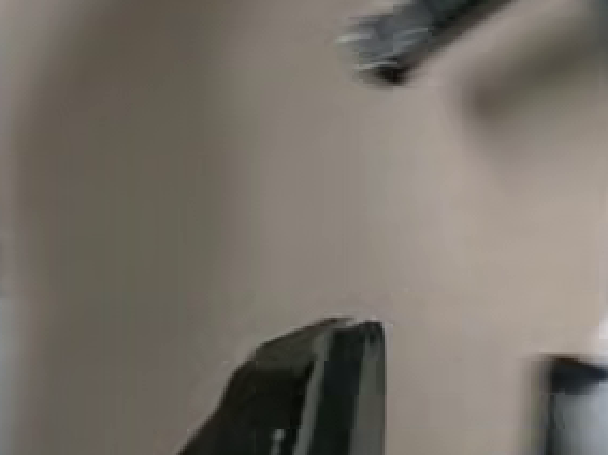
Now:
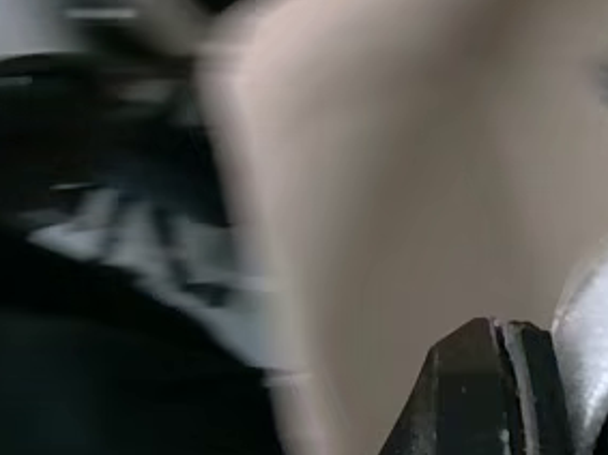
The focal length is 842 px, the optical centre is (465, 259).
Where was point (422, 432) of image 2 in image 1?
on the gripper
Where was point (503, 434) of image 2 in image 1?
on the gripper
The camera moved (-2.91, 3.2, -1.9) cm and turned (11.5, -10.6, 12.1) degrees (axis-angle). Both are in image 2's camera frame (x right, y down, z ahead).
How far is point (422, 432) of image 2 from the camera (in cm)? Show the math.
Same point in image 1: it moves with the camera, so can't triangulate
Depth ≈ 6.8 cm
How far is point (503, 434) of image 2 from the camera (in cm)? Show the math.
Same point in image 1: it moves with the camera, so can't triangulate
Depth ≈ 6.7 cm
